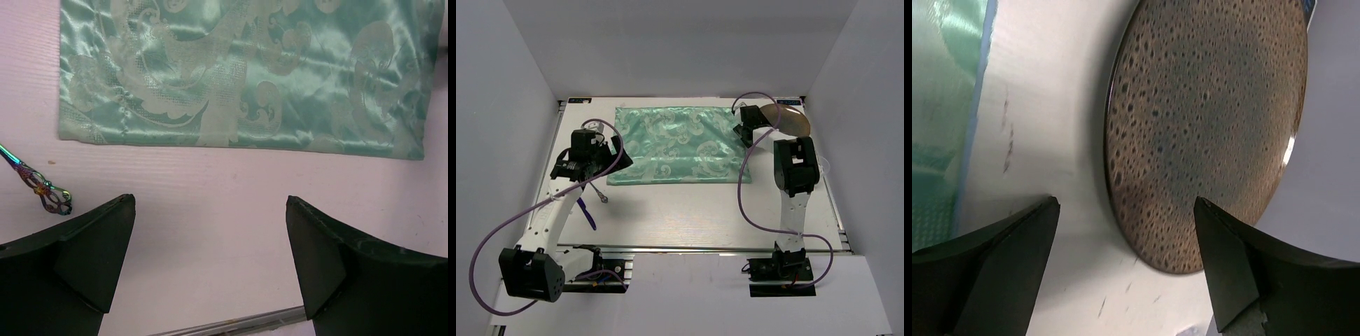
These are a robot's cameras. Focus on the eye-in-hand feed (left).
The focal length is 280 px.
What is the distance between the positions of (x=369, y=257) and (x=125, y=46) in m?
0.278

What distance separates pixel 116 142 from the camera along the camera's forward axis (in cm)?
28.1

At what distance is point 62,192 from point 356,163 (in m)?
0.406

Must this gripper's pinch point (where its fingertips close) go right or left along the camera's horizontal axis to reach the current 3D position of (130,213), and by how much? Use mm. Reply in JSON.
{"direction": "left", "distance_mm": 42}

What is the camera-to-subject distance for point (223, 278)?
0.366 meters

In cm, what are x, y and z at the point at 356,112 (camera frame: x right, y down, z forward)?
(20.6, -8.6, 40.9)

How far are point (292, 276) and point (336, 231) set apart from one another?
361 mm

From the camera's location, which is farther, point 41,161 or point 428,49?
point 428,49

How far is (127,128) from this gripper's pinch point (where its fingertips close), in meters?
0.169

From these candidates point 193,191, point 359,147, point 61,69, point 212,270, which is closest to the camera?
point 61,69

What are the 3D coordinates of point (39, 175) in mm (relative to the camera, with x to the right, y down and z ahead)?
(-170, 4, 259)

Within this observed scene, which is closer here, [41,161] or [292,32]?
[41,161]

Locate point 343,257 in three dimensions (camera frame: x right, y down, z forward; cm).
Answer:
(3.6, 2.5, 7.9)

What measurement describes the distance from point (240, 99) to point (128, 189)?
16.6 centimetres

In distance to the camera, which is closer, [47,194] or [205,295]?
[47,194]

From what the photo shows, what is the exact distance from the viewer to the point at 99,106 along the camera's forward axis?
26.5 centimetres

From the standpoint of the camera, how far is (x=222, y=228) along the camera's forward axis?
13.88 inches

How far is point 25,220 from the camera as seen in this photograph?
0.261 metres

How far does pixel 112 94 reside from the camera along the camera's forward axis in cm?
26.9

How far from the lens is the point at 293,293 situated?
0.424 metres

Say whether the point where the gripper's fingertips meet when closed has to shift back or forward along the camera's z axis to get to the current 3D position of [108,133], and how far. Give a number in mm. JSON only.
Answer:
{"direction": "forward", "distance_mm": 126}

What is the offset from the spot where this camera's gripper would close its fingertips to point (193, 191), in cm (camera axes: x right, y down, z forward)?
(-2.5, 0.8, 17.8)

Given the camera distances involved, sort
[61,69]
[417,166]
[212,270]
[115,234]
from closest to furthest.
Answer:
1. [115,234]
2. [61,69]
3. [212,270]
4. [417,166]

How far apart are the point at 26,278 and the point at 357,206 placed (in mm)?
473

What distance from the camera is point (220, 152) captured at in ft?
1.095

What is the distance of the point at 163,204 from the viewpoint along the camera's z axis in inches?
12.41
